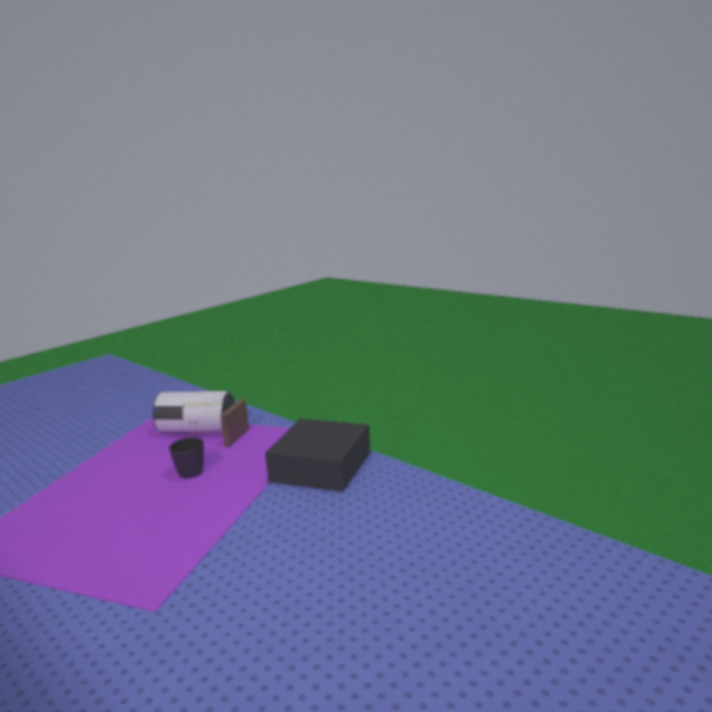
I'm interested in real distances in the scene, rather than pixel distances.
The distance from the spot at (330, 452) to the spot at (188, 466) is 0.202 meters.
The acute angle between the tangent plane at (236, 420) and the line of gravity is 1 deg.
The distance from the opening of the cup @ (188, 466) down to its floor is 0.041 meters.
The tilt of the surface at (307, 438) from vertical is 90 deg.
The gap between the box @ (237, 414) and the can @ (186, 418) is 0.010 meters.
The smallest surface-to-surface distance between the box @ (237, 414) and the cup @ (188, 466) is 0.061 meters.
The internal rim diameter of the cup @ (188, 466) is 0.047 meters.
